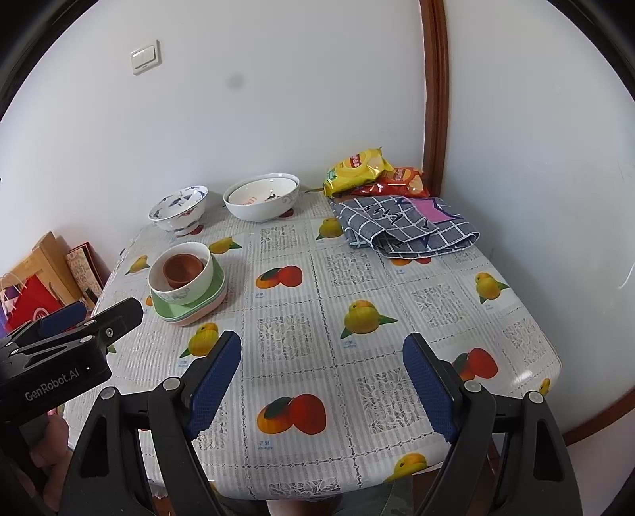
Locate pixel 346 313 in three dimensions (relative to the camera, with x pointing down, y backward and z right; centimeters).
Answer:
(6.4, -36.4, 3.6)

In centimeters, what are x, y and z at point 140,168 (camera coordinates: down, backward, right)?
(-31.1, -54.1, -55.3)

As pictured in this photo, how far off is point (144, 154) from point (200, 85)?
26.1 centimetres

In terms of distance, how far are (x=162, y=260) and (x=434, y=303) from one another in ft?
1.55

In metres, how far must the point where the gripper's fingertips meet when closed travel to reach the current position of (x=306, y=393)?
0.19

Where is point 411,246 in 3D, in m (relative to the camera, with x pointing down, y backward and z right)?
(-0.045, -0.438, 0.167)

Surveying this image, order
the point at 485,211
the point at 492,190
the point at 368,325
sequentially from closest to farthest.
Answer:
the point at 368,325 < the point at 492,190 < the point at 485,211

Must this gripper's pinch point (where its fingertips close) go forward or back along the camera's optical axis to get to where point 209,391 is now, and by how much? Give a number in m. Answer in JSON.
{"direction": "back", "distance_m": 0.050}

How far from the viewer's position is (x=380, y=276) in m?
0.42

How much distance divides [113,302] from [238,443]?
0.43 meters

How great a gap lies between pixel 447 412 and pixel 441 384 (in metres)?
0.01

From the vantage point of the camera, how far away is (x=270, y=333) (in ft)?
1.12

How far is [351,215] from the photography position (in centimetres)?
46.5

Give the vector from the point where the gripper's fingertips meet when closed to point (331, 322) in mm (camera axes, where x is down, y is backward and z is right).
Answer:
(40, -224, 11)

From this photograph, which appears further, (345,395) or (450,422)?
(345,395)

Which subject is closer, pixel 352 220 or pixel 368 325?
pixel 368 325

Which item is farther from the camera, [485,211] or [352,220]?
[485,211]

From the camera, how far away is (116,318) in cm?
10.1

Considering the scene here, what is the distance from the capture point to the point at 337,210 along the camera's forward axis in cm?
51.2

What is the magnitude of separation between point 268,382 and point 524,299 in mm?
579

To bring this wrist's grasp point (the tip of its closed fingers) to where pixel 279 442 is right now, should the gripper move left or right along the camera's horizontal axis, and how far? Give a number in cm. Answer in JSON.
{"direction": "left", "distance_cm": 5.1}

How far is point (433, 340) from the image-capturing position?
1.025 feet

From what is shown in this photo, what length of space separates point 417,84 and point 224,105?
561mm

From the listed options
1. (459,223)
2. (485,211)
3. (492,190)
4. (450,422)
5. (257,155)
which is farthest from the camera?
(257,155)

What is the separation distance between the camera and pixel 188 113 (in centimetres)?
49.2

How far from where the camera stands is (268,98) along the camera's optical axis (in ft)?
1.71

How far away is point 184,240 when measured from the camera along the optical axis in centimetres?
54.9
